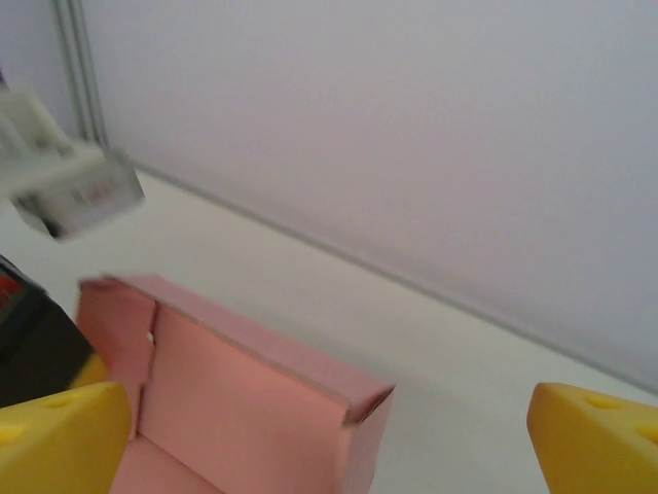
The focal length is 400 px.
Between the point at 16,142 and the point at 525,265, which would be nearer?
the point at 16,142

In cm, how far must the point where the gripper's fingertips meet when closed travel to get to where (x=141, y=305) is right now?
14.2

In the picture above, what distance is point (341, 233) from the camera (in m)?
0.604

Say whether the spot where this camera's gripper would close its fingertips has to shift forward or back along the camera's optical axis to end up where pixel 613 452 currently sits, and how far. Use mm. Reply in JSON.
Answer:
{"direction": "back", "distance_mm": 24}

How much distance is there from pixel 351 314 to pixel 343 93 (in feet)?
0.892

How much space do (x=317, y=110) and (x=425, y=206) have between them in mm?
188

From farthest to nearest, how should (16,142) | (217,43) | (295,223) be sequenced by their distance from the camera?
(295,223)
(217,43)
(16,142)

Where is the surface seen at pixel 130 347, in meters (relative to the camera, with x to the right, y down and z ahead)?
(-0.102, 0.051, 0.203)

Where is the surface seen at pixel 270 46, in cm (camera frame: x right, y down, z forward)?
(-7.7, -25.7, 51.4)

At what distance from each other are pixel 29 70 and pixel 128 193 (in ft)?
2.179

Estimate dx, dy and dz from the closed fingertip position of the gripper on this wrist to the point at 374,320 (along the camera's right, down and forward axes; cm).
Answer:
(5.2, 5.4, 39.3)

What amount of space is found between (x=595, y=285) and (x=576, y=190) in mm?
117

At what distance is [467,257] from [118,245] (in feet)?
1.522

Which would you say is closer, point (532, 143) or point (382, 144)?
point (532, 143)

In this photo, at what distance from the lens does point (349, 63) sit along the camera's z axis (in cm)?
47.1

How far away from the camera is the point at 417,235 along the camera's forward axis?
0.539 metres

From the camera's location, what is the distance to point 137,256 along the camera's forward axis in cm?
52.8

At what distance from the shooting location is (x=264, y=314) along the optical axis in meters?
0.473

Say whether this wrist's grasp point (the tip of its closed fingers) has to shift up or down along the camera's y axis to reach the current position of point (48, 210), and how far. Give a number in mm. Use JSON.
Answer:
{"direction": "up", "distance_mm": 50}

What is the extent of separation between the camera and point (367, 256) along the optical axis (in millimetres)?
599

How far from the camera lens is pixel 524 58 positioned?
1.247 feet

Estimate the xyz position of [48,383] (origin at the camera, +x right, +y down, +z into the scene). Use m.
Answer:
(-0.123, 0.060, 0.174)

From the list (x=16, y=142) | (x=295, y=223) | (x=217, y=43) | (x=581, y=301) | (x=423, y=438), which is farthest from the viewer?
(x=295, y=223)

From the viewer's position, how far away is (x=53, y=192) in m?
0.163

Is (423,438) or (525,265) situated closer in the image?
(423,438)

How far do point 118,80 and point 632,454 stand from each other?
0.831 meters

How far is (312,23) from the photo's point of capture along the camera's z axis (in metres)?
0.470
